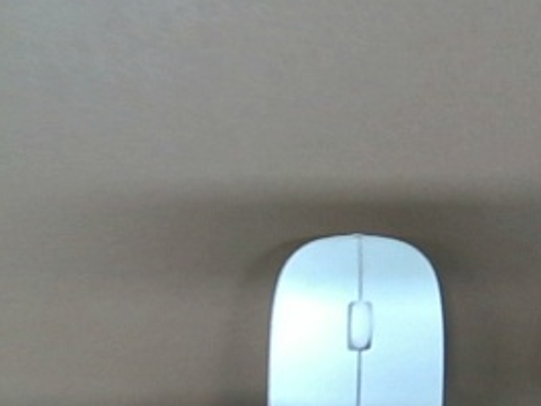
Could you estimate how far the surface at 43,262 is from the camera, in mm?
About 267 mm
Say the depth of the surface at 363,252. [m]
About 0.255 m
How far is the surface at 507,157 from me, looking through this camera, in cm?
About 26.3 cm
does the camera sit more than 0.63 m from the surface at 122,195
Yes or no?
No
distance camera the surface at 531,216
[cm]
About 26.7 cm
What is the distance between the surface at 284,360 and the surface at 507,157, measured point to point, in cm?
About 10.1 cm
